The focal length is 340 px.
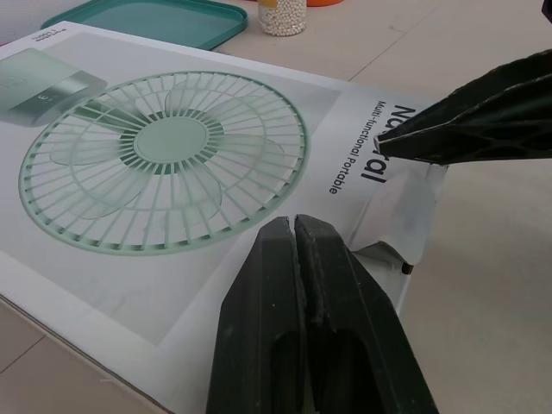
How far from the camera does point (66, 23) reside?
0.217 meters

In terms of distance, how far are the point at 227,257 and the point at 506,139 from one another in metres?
0.081

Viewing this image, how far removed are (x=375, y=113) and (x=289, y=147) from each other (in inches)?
1.66

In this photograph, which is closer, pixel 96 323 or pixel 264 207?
pixel 96 323

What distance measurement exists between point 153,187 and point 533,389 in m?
0.176

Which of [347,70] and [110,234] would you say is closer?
[110,234]

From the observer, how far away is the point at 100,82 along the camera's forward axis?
0.541ft

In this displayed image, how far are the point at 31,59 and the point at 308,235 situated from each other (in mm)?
192

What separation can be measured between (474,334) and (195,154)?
0.153 m

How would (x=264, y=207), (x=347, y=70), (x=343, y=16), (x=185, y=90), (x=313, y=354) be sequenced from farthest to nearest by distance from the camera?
(x=343, y=16)
(x=347, y=70)
(x=185, y=90)
(x=264, y=207)
(x=313, y=354)

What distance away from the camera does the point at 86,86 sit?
16.2 cm

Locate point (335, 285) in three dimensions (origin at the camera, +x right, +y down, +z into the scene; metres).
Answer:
(0.011, 0.015, 0.066)

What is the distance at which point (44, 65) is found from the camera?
17.8 centimetres

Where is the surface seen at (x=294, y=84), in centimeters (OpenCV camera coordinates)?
(0.8, -5.8, 15.9)

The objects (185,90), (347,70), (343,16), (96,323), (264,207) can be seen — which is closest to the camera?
(96,323)

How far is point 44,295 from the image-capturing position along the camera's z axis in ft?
0.302

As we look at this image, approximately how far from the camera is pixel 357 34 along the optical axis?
40.3cm

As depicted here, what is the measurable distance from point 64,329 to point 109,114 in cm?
9.5

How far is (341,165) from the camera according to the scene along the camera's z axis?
0.408ft

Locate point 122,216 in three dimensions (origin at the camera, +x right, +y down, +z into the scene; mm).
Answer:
(-50, 3, 109)

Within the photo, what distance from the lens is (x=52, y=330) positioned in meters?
0.087

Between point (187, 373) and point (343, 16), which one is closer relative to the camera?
point (187, 373)

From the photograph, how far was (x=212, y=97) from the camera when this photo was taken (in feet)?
0.504
